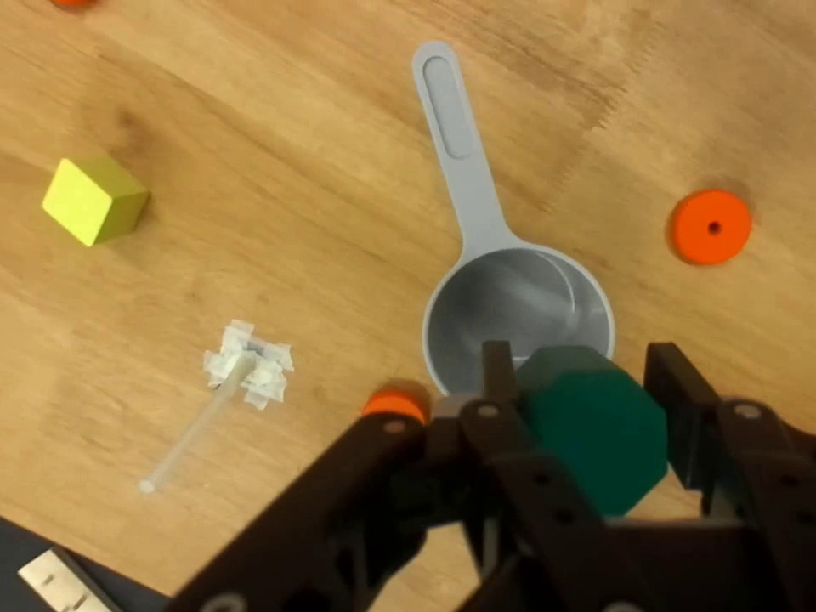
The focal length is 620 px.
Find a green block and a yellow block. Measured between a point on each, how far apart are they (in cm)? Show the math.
Green block: pixel (599, 446), depth ≈ 14.6 cm
Yellow block: pixel (95, 202), depth ≈ 29.2 cm
Difference across the image ≈ 22.0 cm
Depth difference = 29.2 - 14.6 = 14.6 cm
Distance = √(difference across the image² + depth difference²) = √(22.0² + 14.6²) = 26.4 cm
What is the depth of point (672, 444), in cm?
14.7
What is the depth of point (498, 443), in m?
0.114
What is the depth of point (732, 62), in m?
0.294
